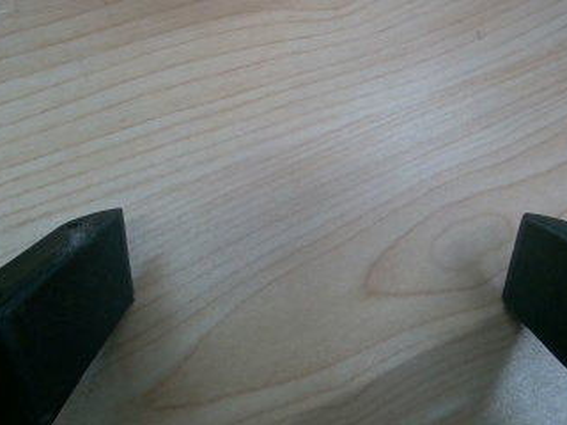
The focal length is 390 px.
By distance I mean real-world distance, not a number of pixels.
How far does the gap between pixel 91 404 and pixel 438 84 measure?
13.3cm

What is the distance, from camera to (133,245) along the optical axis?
10.1cm

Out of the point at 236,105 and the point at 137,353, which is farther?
the point at 236,105

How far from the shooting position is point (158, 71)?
0.13m

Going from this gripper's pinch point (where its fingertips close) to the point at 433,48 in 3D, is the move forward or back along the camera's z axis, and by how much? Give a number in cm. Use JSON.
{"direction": "forward", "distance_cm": 1.8}

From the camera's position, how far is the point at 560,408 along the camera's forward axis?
0.280ft

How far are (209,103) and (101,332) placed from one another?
0.07 meters

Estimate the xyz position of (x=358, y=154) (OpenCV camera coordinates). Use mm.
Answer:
(22, -17, 113)

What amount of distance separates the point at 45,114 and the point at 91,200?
1.44 inches

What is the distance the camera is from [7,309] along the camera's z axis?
0.177 feet

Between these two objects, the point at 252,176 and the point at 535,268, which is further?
the point at 252,176

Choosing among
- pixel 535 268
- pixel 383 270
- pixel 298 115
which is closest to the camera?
pixel 535 268

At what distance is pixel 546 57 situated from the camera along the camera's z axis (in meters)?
0.13

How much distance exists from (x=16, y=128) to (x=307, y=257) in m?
0.10

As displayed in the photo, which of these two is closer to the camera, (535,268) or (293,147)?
(535,268)

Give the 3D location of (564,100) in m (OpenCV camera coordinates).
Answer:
(0.090, -0.036, 0.123)

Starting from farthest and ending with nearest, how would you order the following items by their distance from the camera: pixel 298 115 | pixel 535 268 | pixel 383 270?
1. pixel 298 115
2. pixel 383 270
3. pixel 535 268

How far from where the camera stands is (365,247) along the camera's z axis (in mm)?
101

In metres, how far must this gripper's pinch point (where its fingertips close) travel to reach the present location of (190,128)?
0.05

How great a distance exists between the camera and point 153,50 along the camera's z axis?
0.428 ft

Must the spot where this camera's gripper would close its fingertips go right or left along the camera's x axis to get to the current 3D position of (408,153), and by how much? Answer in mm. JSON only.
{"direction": "right", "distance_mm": 28}

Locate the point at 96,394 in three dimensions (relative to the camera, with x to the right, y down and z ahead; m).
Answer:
(-0.042, 0.041, 0.086)

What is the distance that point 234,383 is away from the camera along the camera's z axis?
87mm

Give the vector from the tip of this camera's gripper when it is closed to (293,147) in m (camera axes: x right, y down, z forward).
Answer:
(-0.006, -0.027, 0.001)

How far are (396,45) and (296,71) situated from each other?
0.121 feet

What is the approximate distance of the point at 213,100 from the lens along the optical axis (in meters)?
0.12
